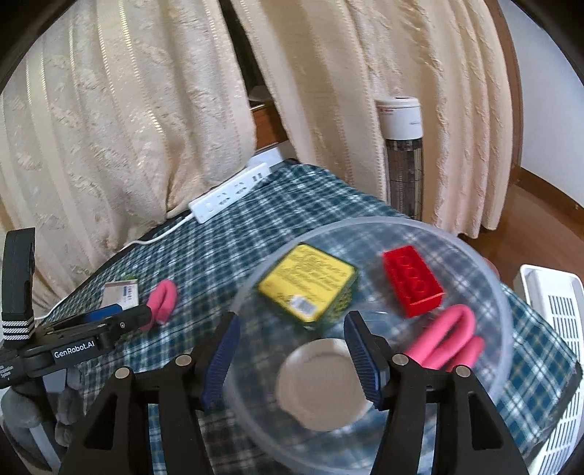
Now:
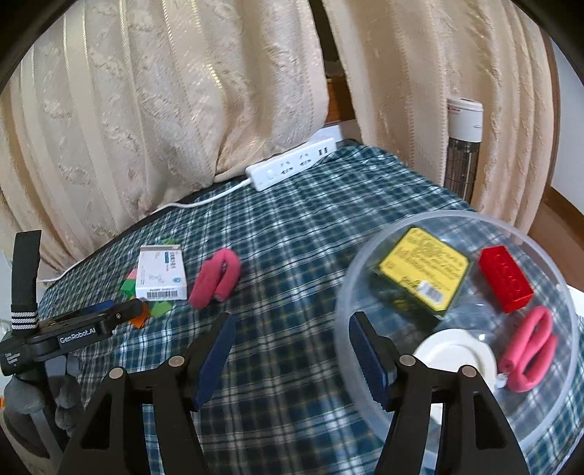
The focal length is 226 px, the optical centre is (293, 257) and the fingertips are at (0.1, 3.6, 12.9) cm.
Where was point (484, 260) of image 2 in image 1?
[387, 264]
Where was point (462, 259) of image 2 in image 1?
[346, 269]
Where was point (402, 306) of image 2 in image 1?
[287, 319]
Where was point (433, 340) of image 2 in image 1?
[301, 351]
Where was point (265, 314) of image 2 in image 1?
[190, 332]
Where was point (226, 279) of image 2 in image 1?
[165, 306]
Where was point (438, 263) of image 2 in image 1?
[317, 276]
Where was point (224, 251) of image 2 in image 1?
[165, 282]
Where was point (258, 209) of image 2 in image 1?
[198, 241]
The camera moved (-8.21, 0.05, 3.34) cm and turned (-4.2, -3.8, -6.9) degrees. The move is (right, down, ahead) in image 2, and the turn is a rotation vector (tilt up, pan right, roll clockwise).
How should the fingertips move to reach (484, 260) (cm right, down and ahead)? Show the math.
Match in image 1: (387, 264)
Lens distortion: too large to triangulate
Depth by eye ≈ 15.4 cm
Right of the camera ≈ 17.8 cm
Down from the camera ≈ 0.3 cm
From the fingertips = (right, down, depth) - fingertips = (17.8, 0.3, 15.4) - (0.1, 3.6, 12.9) = (17.7, -3.3, 2.5) cm
If I closed now, would that point be between the fingertips? no
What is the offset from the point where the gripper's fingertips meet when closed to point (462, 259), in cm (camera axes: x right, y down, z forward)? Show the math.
Match in image 1: (346, 269)
Lens distortion: too large to triangulate
Depth by eye ≈ 14.5 cm
Right of the camera ≈ 13.7 cm
Down from the camera ≈ 0.2 cm
From the fingertips = (right, down, depth) - fingertips = (13.7, 0.2, 14.5) - (0.1, 3.6, 12.9) = (13.6, -3.4, 1.6) cm
If I closed now, would that point be between the fingertips? no
